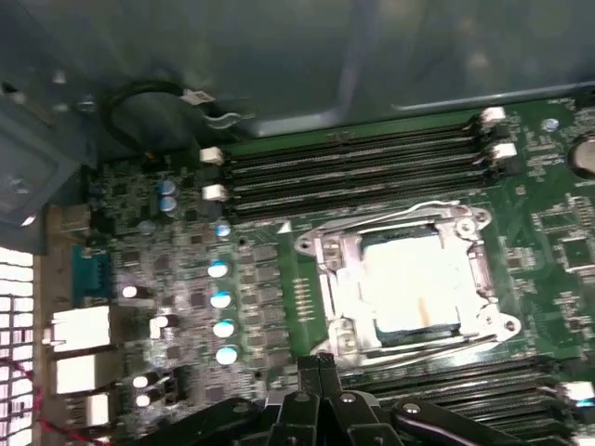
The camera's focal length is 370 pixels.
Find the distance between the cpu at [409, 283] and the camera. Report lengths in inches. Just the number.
7.1

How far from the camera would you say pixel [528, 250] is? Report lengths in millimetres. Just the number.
189

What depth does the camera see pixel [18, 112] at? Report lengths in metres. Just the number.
0.120

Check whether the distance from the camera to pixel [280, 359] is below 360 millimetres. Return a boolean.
true

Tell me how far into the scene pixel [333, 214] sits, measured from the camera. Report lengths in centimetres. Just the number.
19.5

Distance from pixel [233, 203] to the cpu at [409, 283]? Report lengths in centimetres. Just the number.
9.7

